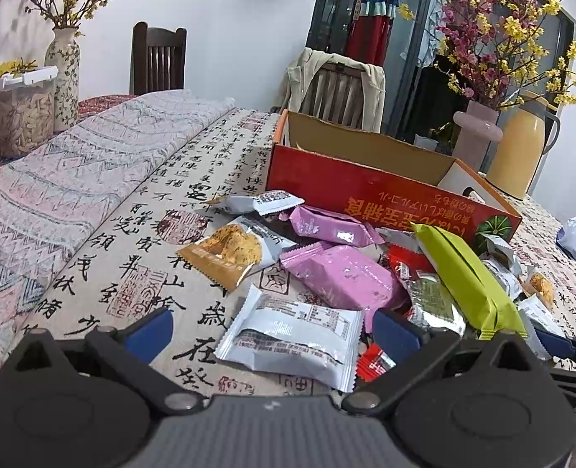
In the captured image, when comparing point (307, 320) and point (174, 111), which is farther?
point (174, 111)

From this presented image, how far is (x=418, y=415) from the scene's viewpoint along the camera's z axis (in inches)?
2.05

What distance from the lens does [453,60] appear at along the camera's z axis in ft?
2.105

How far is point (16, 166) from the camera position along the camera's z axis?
271 mm

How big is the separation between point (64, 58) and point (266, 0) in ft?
5.607

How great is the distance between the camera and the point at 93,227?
22.6 centimetres

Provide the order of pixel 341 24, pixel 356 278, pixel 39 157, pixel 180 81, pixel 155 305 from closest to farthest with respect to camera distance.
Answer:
pixel 155 305 → pixel 356 278 → pixel 39 157 → pixel 180 81 → pixel 341 24

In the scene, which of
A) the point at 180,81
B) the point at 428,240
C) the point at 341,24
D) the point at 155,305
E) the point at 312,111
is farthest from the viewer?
the point at 341,24

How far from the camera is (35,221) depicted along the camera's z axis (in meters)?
0.217

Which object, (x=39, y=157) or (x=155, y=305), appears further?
(x=39, y=157)

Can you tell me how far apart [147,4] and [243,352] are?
1.102 meters

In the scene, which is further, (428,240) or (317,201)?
(317,201)

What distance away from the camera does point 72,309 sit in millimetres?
165

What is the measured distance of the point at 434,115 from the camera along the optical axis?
3151mm

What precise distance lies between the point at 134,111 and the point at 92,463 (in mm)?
588

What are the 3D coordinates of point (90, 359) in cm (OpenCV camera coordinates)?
(-5.9, 3.8, 7.5)

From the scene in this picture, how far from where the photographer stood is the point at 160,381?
0.212 ft

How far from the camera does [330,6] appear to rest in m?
1.712

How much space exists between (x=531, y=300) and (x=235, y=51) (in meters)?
1.968

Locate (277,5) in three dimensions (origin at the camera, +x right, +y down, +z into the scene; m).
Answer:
(-0.047, -1.459, 1.610)

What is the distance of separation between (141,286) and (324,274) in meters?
0.132

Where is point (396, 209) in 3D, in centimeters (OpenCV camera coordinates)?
(11.6, -2.6, 32.2)

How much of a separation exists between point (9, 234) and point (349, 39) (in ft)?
5.637
